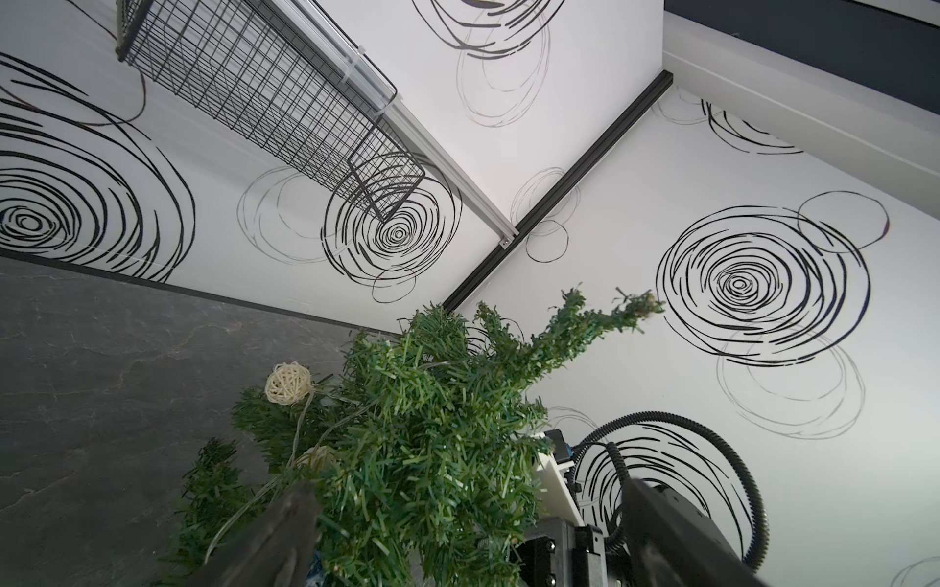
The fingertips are 36.4 centimetres off the counter.
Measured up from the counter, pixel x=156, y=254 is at 1.9 centimetres.
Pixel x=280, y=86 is 32.8 centimetres above the counter.
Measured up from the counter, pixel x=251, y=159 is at 21.5 centimetres.
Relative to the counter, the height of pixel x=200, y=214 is 10.4 centimetres.
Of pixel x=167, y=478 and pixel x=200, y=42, pixel x=167, y=478 is lower.
